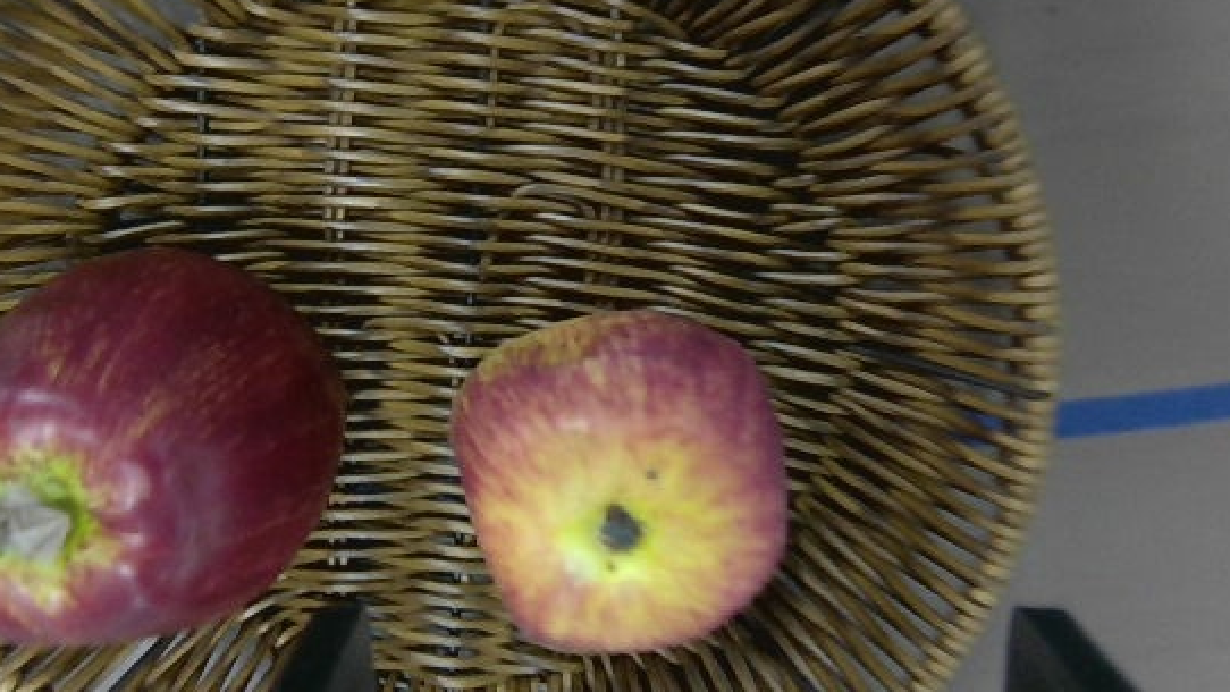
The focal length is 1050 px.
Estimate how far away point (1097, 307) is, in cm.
26.3
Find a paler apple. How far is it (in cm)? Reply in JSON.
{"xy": [616, 434], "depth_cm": 19.3}
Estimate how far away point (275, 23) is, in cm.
24.0
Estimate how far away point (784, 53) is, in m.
0.235
